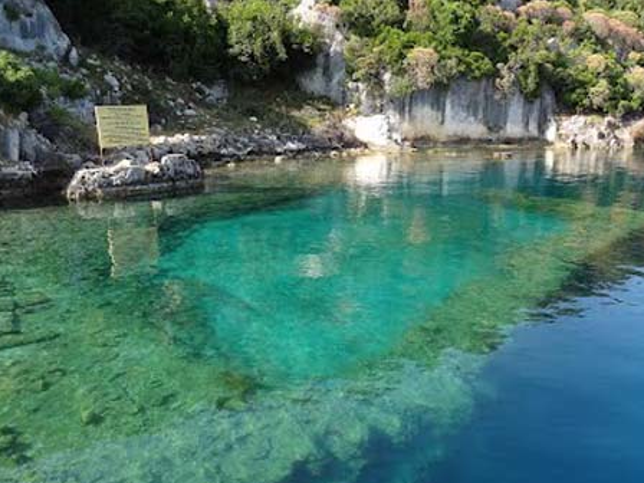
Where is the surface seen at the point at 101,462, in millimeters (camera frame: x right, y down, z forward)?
(-2812, 2823, 8007)

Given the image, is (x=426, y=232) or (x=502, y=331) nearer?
(x=502, y=331)

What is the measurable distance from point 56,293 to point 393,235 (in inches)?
427

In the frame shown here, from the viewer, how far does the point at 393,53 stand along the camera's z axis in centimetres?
5111

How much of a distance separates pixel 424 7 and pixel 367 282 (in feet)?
155

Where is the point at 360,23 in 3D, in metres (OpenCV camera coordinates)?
(3.34, -18.63, 54.63)

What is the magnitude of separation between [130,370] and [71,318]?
126 inches

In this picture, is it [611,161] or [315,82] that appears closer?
[611,161]

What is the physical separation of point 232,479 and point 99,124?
2548cm

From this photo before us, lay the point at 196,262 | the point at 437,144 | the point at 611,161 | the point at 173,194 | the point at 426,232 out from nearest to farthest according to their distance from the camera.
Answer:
the point at 196,262 < the point at 426,232 < the point at 173,194 < the point at 611,161 < the point at 437,144

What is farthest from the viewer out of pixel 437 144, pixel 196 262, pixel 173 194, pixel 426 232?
pixel 437 144

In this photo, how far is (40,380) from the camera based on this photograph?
10.4 metres

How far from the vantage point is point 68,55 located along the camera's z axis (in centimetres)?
4092

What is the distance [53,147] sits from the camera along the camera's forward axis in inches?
1164

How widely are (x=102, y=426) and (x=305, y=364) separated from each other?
11.7 ft

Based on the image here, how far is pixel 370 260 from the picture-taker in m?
18.0

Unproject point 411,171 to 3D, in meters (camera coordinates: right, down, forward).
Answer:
(5.56, -4.27, 38.51)

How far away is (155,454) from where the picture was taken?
815 cm

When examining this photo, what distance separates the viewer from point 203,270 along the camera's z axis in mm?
17101

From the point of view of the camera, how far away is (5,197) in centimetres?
2568

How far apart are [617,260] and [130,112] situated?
76.0ft

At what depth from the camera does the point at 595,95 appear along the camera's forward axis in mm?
58477
